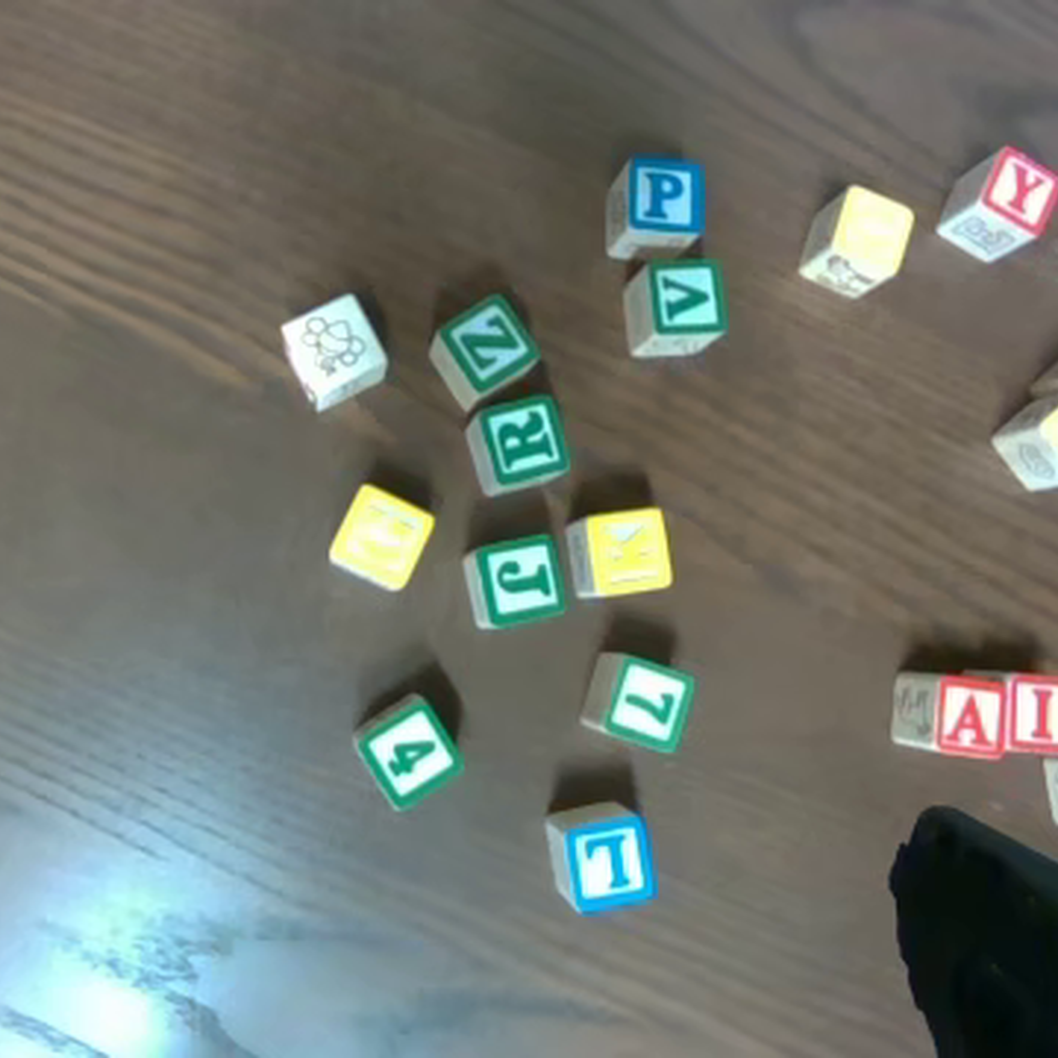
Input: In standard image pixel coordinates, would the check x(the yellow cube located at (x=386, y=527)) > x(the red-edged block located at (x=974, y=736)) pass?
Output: No.
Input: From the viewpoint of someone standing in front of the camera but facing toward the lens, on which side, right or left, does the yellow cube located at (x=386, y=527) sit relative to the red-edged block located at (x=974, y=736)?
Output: Right.
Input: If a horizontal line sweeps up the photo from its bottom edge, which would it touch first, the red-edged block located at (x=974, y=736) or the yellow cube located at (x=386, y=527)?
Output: The red-edged block.
